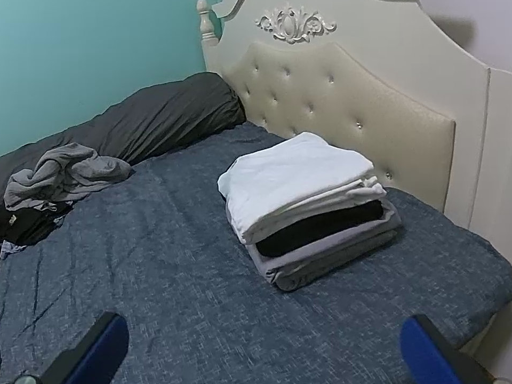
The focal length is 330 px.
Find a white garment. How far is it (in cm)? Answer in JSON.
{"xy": [281, 185], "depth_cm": 51.9}
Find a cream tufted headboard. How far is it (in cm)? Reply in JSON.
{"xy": [329, 45], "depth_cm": 72.7}
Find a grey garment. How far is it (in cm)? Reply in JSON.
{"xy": [290, 271], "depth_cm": 53.3}
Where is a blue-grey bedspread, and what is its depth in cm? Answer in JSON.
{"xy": [237, 377], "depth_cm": 42.9}
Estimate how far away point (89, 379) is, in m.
0.081
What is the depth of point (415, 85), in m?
0.568
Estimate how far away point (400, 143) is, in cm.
65.2
